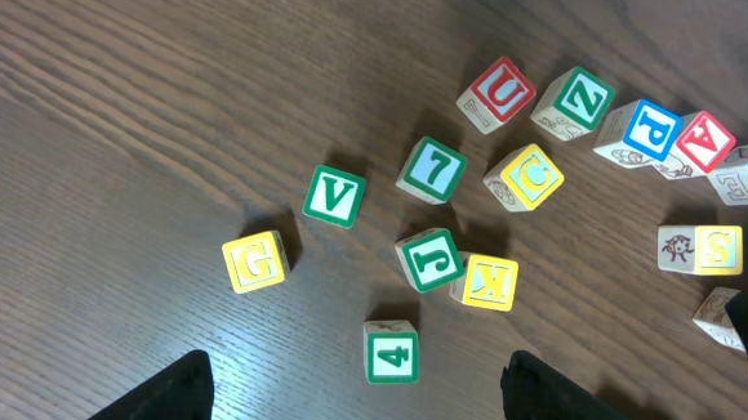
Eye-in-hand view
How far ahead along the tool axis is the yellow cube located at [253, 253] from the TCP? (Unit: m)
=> 0.138 m
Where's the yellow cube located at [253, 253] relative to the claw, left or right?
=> Left
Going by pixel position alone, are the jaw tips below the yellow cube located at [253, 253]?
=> Yes
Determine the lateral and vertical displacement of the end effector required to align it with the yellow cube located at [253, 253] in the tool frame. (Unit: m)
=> Left by 0.058 m and down by 0.047 m
